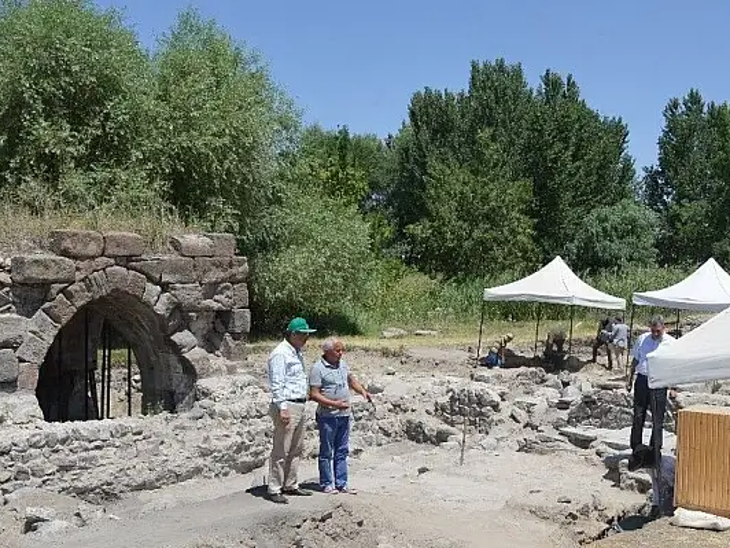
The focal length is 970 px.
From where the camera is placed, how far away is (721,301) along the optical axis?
1985 centimetres

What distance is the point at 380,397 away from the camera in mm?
14665

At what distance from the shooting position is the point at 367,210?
49407 millimetres

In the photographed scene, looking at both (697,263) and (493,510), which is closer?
(493,510)

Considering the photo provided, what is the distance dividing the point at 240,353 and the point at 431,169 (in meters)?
30.5

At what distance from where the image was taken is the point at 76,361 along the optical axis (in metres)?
15.0

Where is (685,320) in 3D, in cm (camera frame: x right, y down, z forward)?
(1035, 151, 3178)

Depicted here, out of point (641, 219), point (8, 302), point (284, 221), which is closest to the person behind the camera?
point (8, 302)

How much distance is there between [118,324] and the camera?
528 inches

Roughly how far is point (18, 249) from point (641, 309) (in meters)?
25.5

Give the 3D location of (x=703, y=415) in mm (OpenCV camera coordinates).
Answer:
(2733, 1143, 7949)

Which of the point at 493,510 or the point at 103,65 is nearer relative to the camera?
the point at 493,510

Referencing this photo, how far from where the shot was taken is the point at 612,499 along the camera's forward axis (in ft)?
32.1

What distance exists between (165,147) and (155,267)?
10.5 meters

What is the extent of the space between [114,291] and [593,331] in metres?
21.0

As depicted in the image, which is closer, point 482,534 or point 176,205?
point 482,534

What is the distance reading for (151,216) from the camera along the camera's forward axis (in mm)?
13081

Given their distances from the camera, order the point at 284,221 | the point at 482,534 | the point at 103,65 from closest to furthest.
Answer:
the point at 482,534 → the point at 103,65 → the point at 284,221

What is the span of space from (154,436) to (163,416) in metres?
0.62

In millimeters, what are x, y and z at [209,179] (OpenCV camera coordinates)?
(-3766, -2290, 23370)

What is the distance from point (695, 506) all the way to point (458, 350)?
16.9 meters

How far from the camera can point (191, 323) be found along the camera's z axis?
1283cm

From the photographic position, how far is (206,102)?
23259mm
